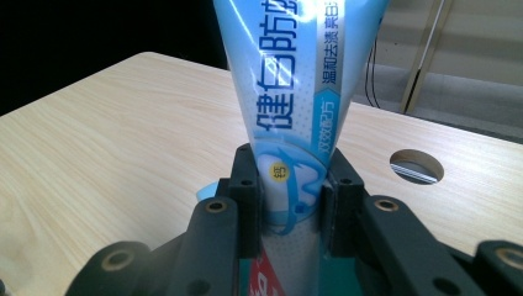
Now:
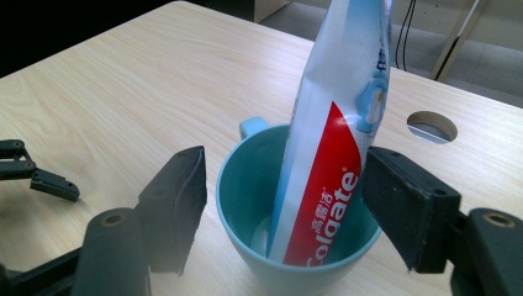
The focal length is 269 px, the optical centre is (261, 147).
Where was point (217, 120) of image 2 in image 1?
[185, 176]
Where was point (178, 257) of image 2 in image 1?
out of view
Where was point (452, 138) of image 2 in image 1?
[439, 177]
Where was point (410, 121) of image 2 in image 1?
[392, 161]
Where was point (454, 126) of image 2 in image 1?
[439, 163]
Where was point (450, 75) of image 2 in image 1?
[418, 105]
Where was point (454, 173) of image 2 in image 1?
[450, 217]
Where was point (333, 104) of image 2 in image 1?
moved
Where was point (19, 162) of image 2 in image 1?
moved
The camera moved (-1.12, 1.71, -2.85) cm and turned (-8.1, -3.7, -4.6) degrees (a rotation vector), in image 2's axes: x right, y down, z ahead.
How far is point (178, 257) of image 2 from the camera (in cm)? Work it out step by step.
Match in image 1: out of view, so can't triangulate
Depth ≈ 7.5 cm
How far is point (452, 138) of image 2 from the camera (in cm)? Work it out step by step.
Match in image 1: (439, 177)
Lens distortion: small
Without the rotation = (439, 177) rotated by (8.1, 3.7, 4.6) degrees = (462, 155)
Disparity in y = 155 − 138 = 17 px
Pixels from centre = 155 − 147 = 8 px
Depth = (focal length × move down − pixels from centre × move ahead) / disparity = (269 × 1.71 − 8 × (-2.85)) / 17 = (459.99 − (-22.8)) / 17 = 482.79 / 17 = 28.4 cm
